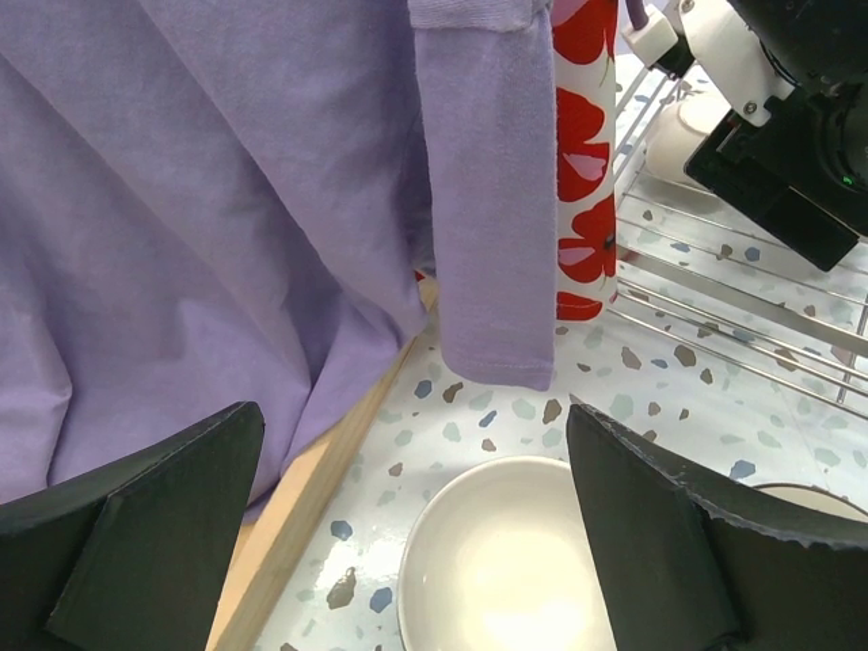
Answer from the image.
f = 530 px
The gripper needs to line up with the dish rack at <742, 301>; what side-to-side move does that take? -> 17.8 cm to the right or so.
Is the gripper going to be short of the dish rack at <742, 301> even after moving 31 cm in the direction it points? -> Nope
